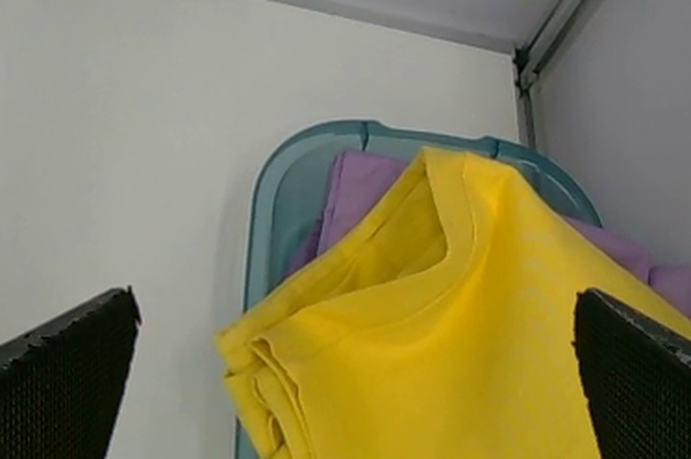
Given the gripper's current pointing direction, how far ahead of the fingertips is the teal basket at pixel (291, 184)? No need to be exact.
24 cm.
The teal basket at pixel (291, 184) — left of the gripper or not? (yes/no)
Yes.
